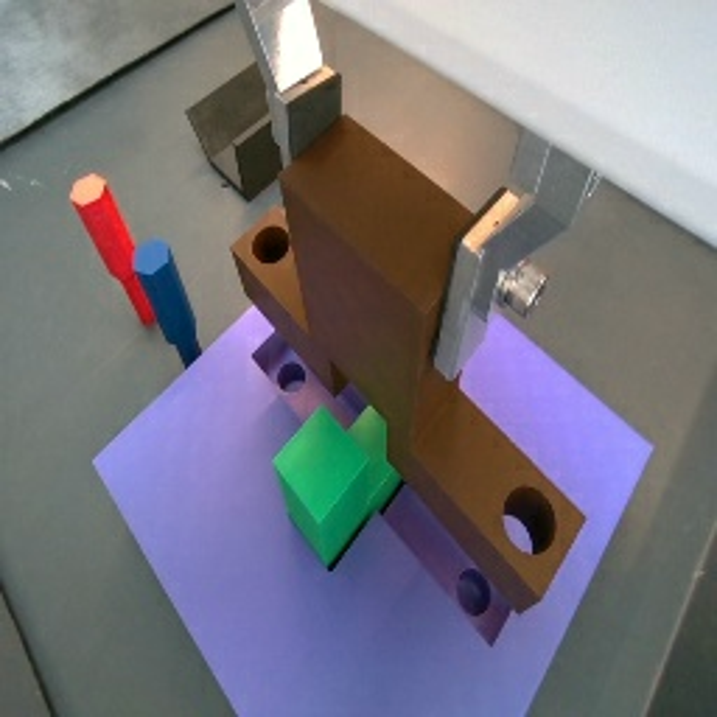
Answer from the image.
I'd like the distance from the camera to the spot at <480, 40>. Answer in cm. About 6.7 cm from the camera.
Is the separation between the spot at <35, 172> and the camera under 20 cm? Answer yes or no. no
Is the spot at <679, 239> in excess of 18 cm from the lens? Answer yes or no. yes
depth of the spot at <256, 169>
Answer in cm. That's 40.4 cm.
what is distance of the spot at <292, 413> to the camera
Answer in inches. It's 10.3 in away.
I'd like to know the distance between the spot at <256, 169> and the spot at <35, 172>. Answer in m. Around 0.234 m.
